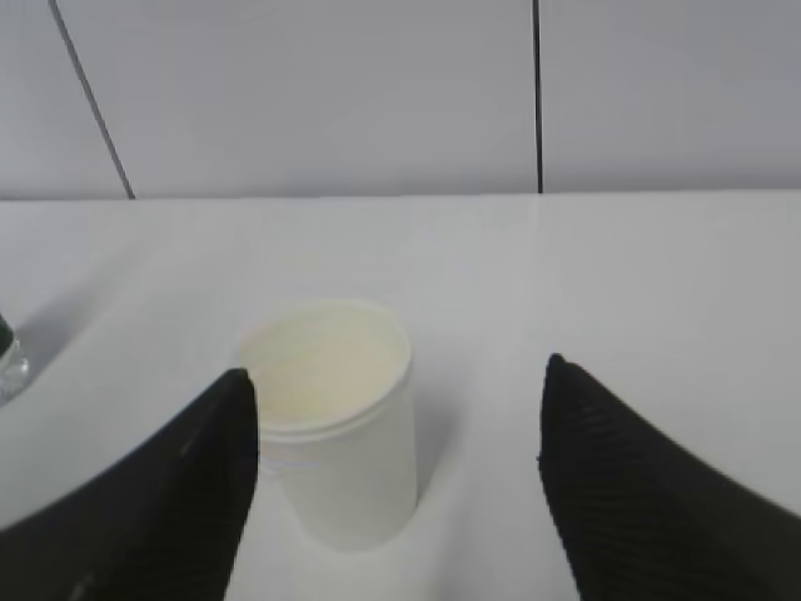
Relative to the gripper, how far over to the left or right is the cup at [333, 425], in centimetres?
That's 2.1 cm to the left.
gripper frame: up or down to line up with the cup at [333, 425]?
It's down.
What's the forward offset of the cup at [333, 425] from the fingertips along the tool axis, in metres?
0.070 m along the approach axis.
